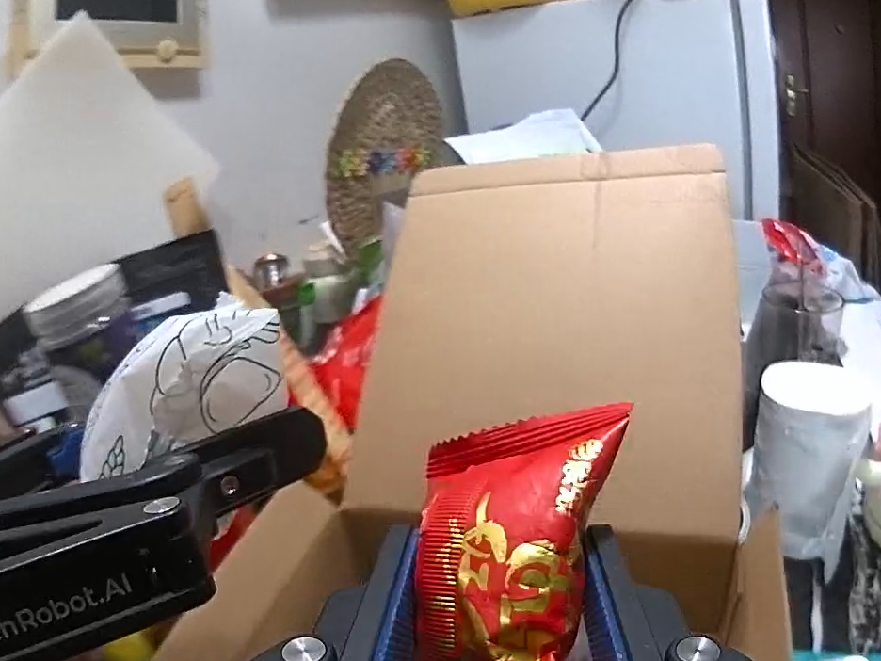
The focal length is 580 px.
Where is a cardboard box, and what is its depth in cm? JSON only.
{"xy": [572, 281], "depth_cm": 34.4}
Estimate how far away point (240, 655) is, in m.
0.25
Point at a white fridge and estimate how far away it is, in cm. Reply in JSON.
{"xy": [698, 51], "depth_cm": 71.1}
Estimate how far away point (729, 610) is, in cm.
27.9
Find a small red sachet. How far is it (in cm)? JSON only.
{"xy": [500, 573], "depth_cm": 9.3}
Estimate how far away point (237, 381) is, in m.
0.13
